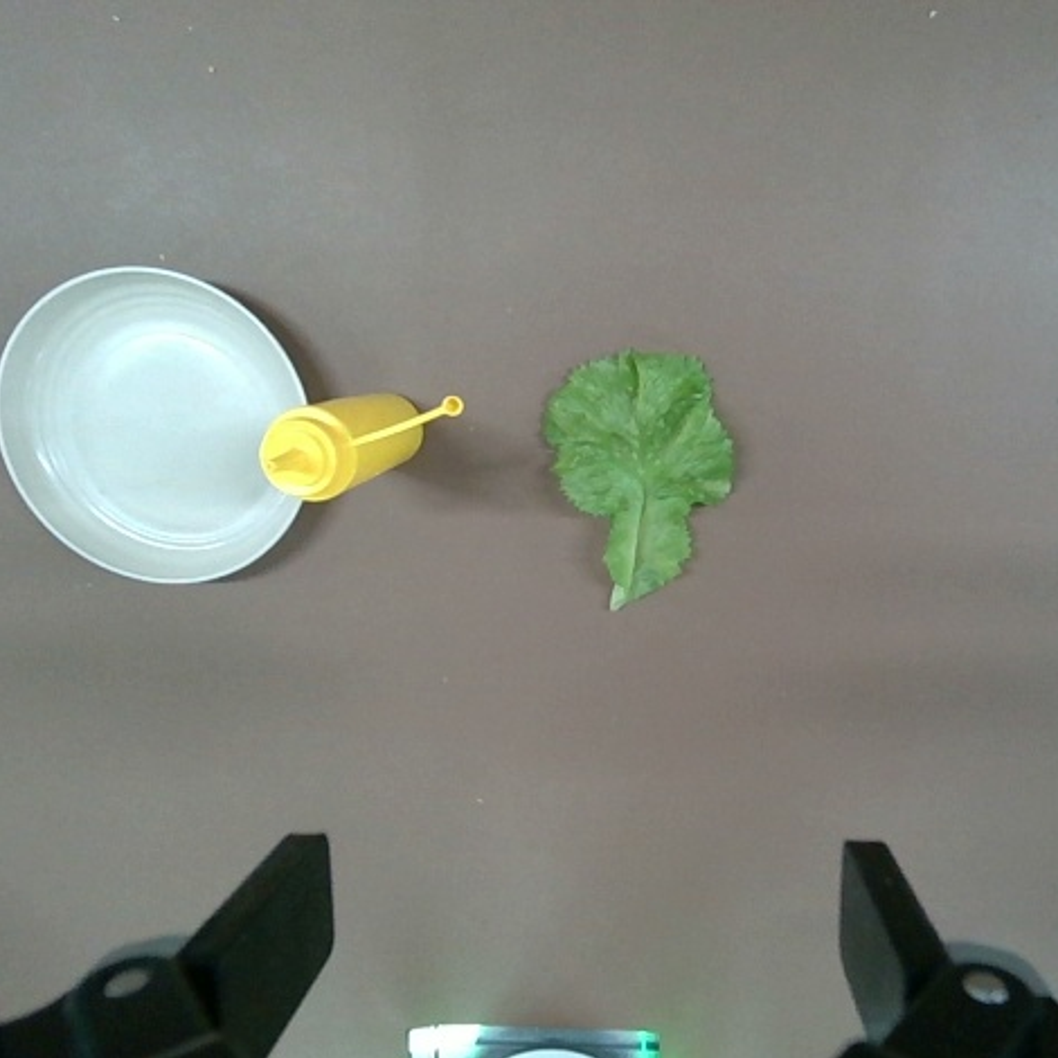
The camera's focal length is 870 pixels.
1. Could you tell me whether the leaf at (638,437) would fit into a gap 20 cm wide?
yes
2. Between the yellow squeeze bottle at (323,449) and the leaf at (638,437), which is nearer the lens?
yellow squeeze bottle
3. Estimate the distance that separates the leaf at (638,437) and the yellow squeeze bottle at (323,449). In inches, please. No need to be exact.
8
